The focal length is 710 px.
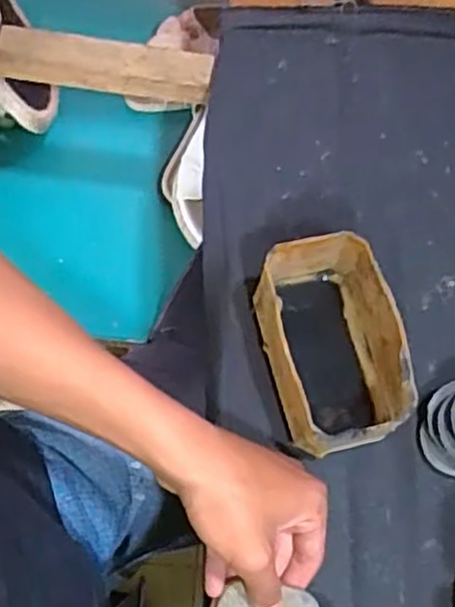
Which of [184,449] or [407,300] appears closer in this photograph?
[184,449]

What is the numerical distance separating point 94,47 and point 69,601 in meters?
0.415

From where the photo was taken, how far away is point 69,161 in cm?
83.4

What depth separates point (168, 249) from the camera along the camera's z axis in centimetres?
79.7

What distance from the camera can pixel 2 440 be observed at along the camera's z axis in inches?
19.84

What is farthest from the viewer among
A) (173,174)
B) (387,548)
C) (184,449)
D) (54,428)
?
(173,174)

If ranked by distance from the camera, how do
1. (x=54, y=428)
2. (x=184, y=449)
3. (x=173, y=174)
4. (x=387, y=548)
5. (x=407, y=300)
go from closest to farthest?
1. (x=184, y=449)
2. (x=387, y=548)
3. (x=407, y=300)
4. (x=54, y=428)
5. (x=173, y=174)

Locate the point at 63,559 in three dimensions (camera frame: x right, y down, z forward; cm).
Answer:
(-11.1, 17.2, 46.0)

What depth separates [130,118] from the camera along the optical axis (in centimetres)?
84.9

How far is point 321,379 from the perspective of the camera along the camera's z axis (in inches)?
19.39

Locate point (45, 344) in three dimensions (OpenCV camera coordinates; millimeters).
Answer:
(-88, 21, 344)

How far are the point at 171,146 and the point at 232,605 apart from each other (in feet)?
1.820

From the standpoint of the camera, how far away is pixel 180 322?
746 millimetres

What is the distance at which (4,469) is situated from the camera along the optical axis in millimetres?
471

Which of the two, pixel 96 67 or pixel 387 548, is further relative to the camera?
pixel 96 67

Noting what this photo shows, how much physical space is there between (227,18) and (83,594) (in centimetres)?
44.5

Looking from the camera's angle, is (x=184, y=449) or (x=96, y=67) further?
(x=96, y=67)

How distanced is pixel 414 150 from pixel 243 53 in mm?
149

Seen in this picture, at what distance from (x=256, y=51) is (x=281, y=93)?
0.126 ft

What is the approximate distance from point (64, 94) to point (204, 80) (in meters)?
0.284

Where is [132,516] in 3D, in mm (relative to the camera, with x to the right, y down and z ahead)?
(-81, 180, 584)

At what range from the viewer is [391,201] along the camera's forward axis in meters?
0.542

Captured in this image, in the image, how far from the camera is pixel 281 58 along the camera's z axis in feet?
1.896
